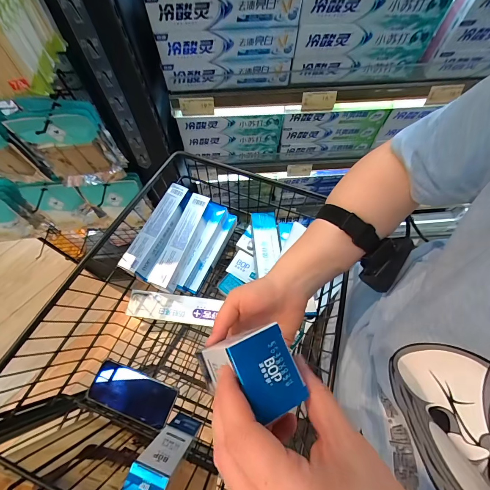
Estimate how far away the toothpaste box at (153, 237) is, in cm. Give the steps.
Edges: (180, 185), (131, 274)
True size: about 19.9 cm
Apparent size = sqrt((180 - 131)^2 + (274 - 185)^2) = 102 px
Focal length: about 300 px
Distance = focal length * true size / apparent size = 300 * 19.9 / 102 = 58.5 cm
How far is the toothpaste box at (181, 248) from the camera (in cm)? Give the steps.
Edges: (206, 196), (158, 288)
True size: about 20.1 cm
Apparent size = sqrt((206 - 158)^2 + (288 - 196)^2) = 104 px
Distance = focal length * true size / apparent size = 300 * 20.1 / 104 = 58.0 cm
